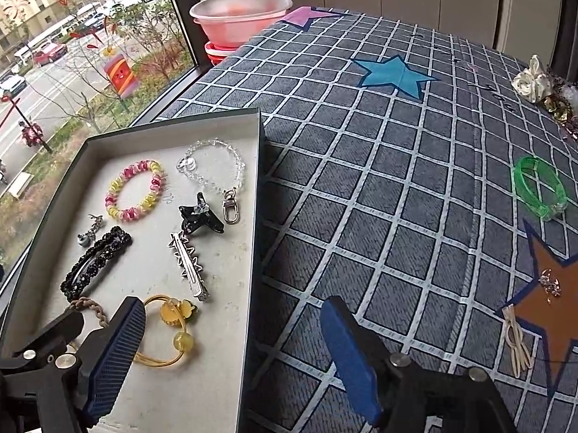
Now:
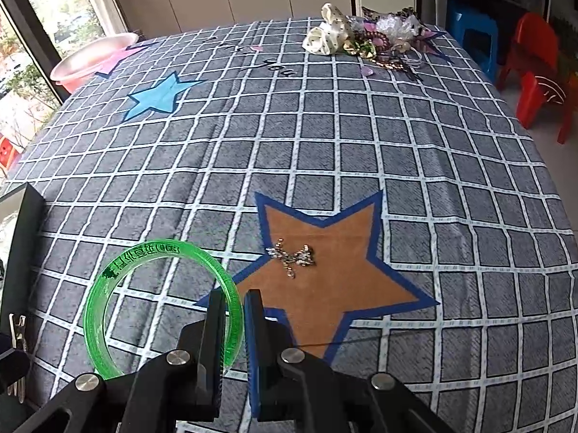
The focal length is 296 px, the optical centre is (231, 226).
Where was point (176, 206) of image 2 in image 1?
[467, 207]
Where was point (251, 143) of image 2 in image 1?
[508, 168]
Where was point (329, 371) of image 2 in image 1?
on the gripper
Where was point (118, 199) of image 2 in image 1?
[396, 174]
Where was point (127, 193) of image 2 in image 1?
[405, 171]
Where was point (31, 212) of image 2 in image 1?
[261, 145]
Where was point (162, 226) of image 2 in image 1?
[457, 224]
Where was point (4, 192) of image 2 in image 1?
[174, 112]
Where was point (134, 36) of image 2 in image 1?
[287, 0]
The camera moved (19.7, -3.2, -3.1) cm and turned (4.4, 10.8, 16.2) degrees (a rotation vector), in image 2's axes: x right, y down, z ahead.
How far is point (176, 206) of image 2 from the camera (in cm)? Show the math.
Match in image 1: (467, 207)
Lens distortion: too large to triangulate
Depth by eye ≈ 25.6 cm
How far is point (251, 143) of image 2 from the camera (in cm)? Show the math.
Match in image 1: (508, 168)
Lens distortion: too large to triangulate
Depth by eye ≈ 28.2 cm
